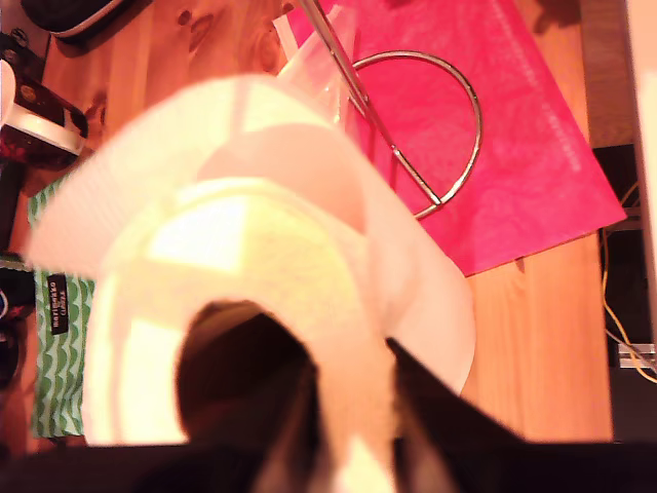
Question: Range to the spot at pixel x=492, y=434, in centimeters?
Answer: Around 8.1 centimeters.

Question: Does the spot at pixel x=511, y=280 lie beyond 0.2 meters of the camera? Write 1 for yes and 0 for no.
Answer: 1

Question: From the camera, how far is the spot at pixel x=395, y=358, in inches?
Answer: Estimated at 4.6 inches.

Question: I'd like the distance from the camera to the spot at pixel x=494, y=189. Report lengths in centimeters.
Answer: Approximately 31.1 centimeters.

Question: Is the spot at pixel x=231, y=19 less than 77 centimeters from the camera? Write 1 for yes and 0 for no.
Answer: 1

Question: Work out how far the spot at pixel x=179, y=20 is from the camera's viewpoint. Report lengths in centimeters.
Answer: Roughly 43.9 centimeters.

